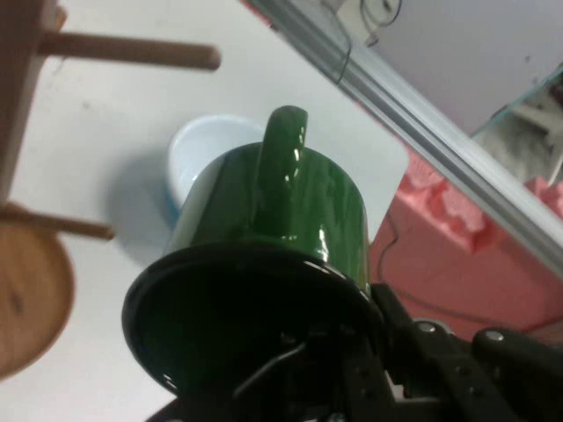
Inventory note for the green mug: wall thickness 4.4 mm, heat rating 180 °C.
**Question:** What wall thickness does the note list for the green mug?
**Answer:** The note lists a wall thickness of 4.4 mm for the green mug.

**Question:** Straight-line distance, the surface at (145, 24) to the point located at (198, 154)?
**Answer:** 210 mm.

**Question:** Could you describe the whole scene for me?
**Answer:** A shiny dark green mug is held close to the camera, tilted so that its dark opening faces the viewer, with black gripper parts at the bottom right. Behind it is a white tabletop with a white round object, a wooden stand with pegs and a round wooden base. On the right, a metallic rail runs diagonally past a reddish-pink area with a cable.

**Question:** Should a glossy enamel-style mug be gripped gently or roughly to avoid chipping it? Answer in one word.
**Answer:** Gently

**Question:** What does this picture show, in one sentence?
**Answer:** It shows a close-up of a green mug at a black gripper above a white surface, with a wooden pegged stand on the left.

